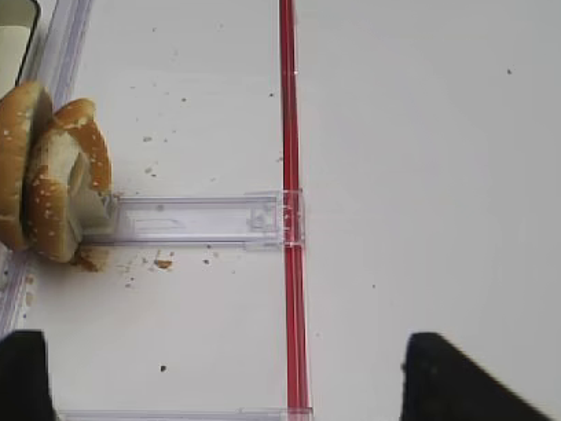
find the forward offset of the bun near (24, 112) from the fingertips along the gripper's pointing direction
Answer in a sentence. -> The approach depth from the fingertips to the bun near (24, 112) is about 0.233 metres.
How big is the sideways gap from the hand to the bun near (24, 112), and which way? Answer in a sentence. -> I need to move sideways to line up with the bun near (24, 112), and the move is 0.101 metres left.
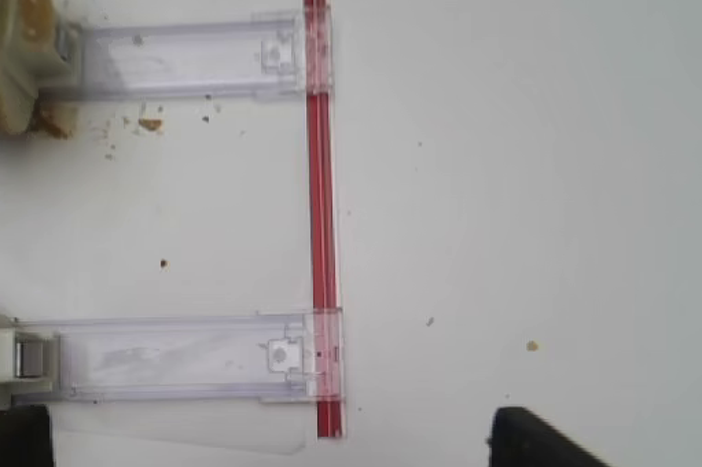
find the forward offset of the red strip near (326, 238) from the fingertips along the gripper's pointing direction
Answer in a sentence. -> The approach depth from the fingertips to the red strip near (326, 238) is about 0.180 metres.
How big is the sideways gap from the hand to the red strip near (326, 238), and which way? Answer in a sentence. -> I need to move sideways to line up with the red strip near (326, 238), and the move is 0.025 metres right.
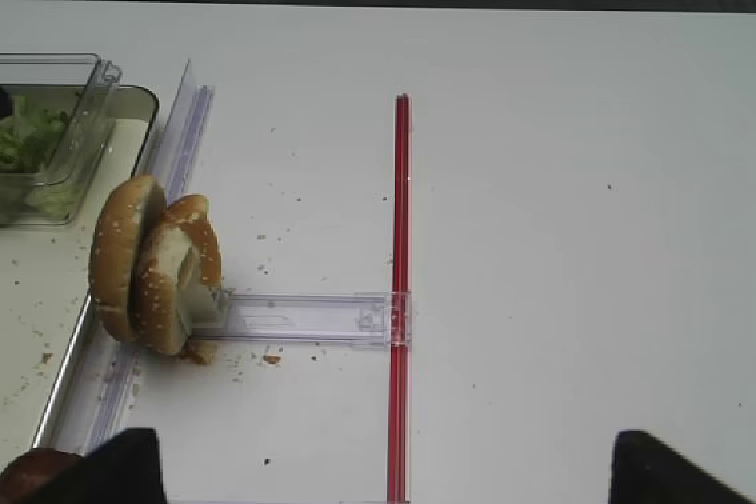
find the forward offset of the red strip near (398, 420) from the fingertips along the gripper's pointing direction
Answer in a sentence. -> The approach depth from the fingertips to the red strip near (398, 420) is about 0.219 metres.
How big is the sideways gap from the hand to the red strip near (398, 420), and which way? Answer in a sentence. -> I need to move sideways to line up with the red strip near (398, 420), and the move is 0.007 metres right.
